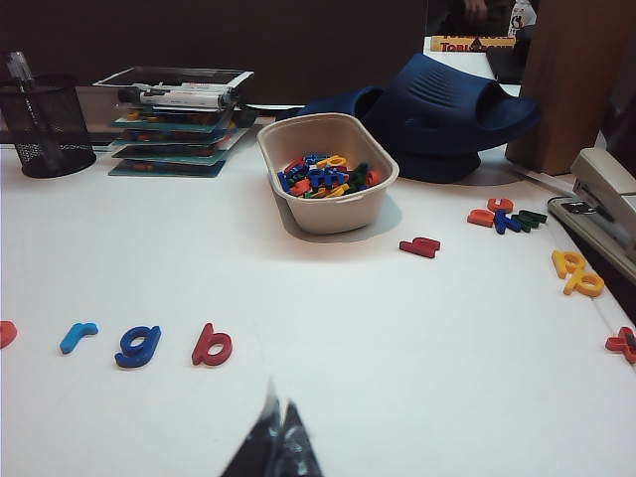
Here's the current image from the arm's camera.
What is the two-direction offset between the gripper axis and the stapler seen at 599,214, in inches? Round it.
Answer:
10 in right, 5 in down.
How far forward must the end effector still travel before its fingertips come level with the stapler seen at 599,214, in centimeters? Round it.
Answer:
31 cm.
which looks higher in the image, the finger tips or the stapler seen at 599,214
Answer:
The stapler seen at 599,214.
